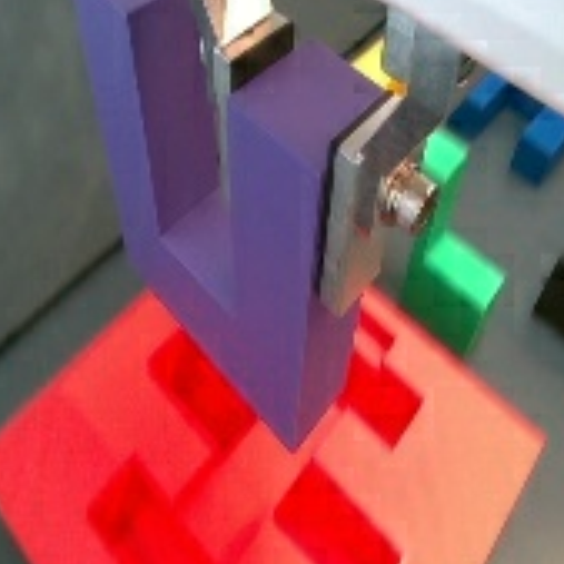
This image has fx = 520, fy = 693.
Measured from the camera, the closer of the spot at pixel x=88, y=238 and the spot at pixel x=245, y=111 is the spot at pixel x=245, y=111.
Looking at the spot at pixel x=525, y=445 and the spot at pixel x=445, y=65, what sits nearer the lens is the spot at pixel x=445, y=65.
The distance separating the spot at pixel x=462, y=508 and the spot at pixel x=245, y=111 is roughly 217 mm.
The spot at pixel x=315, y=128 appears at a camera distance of 129 mm.
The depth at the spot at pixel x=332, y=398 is 200 mm.
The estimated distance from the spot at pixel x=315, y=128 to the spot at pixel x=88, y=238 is 322 mm.
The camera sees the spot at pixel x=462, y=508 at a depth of 276 mm.
